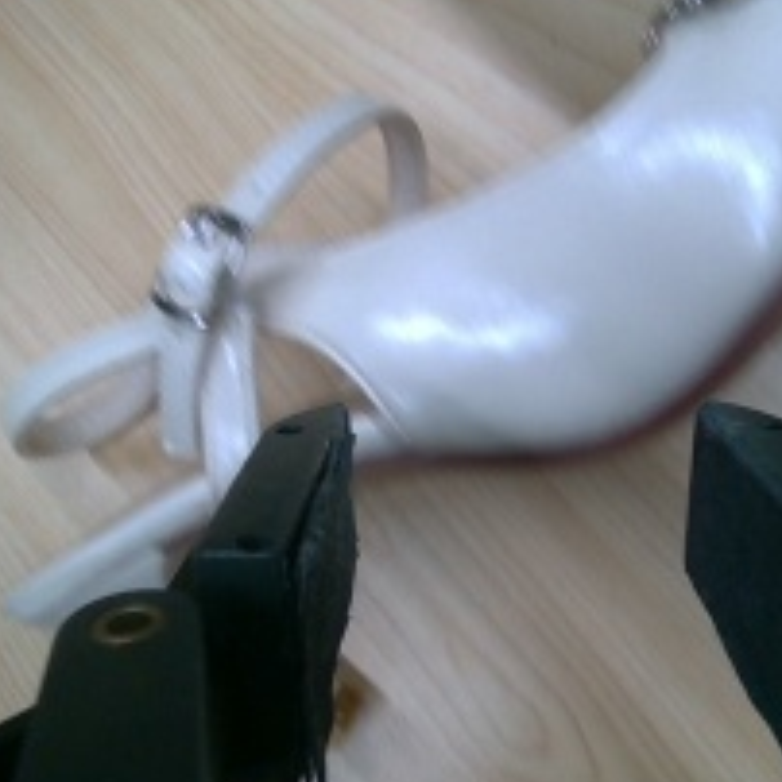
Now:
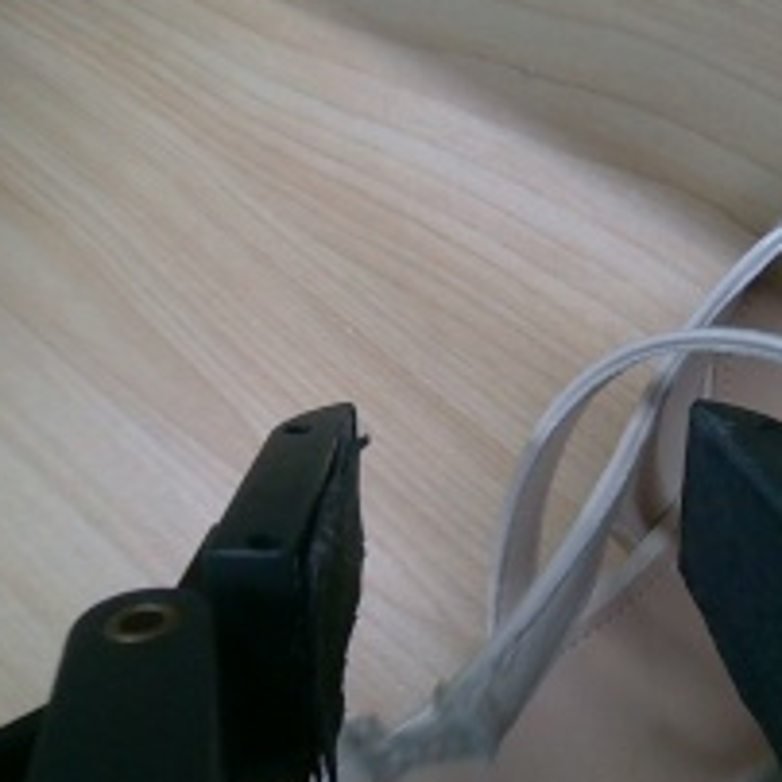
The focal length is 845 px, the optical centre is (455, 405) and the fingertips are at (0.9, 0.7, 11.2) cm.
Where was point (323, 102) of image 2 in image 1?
[353, 29]
